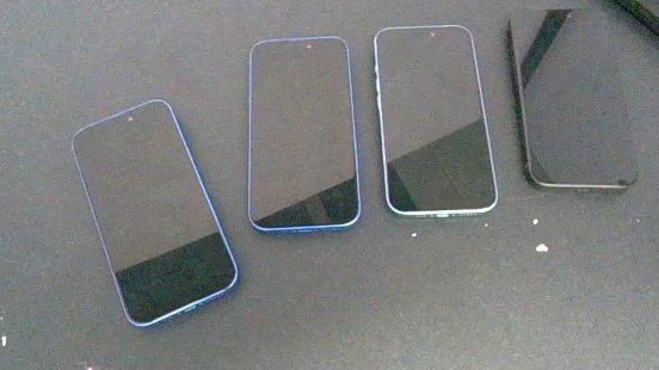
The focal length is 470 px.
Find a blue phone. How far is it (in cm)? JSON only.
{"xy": [172, 263], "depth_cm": 28.8}
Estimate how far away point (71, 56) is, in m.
0.35
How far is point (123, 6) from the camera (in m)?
0.36
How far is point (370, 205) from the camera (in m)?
0.30
